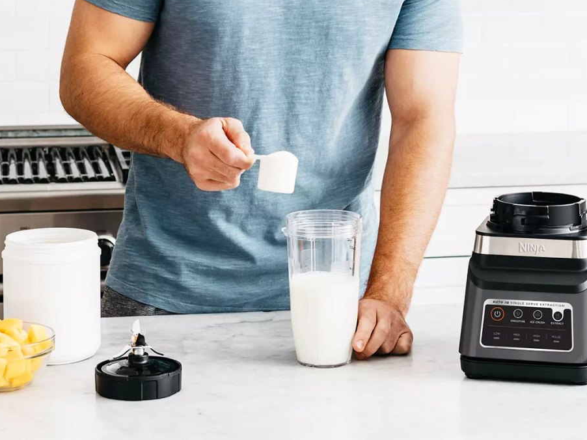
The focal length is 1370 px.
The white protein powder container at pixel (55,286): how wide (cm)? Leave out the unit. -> 12.8
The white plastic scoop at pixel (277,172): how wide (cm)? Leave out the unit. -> 5.2
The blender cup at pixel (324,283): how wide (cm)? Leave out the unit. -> 8.8
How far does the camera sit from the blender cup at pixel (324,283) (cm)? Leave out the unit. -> 173.0
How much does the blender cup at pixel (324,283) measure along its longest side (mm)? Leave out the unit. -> 198
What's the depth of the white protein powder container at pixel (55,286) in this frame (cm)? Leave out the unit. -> 171.5
